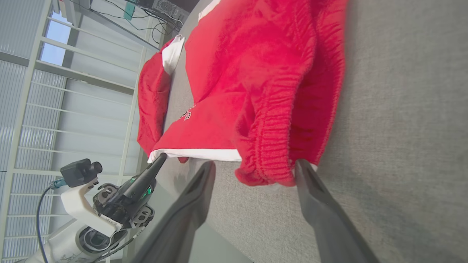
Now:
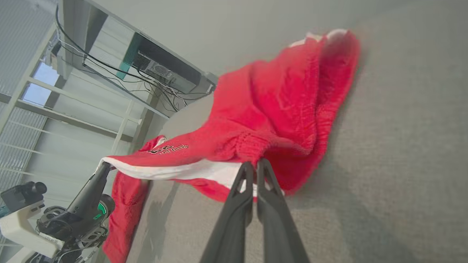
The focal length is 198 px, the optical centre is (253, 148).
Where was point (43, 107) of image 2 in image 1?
[60, 66]
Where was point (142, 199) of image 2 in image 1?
[169, 88]
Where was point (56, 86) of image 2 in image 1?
[68, 41]
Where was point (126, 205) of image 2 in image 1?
[154, 91]
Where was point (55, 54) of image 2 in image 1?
out of view
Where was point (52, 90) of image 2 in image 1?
[66, 48]
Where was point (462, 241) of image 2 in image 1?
out of view
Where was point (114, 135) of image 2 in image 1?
[132, 91]
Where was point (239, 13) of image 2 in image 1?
out of view
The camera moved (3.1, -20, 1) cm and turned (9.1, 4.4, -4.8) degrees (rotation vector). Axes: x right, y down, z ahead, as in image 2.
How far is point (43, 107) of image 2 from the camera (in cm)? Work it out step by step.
In image 1: (60, 66)
Lens distortion: too large to triangulate
Depth ≈ 130.9 cm
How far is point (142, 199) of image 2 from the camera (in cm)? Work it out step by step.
In image 1: (169, 88)
Lens distortion: small
Corrected for the turn = (169, 88) rotated by (-9.1, -4.4, 4.8) degrees = (158, 112)
Parallax in y = 112 - 199 = -87 px
Pixels from centre = 112 - 148 = -36 px
Depth = (focal length * move down - pixels from centre * move ahead) / parallax = (198 * (-20) - (-36) * 1) / (-87) = (-3960 - (-36)) / (-87) = -3924 / (-87) = 45.1 cm
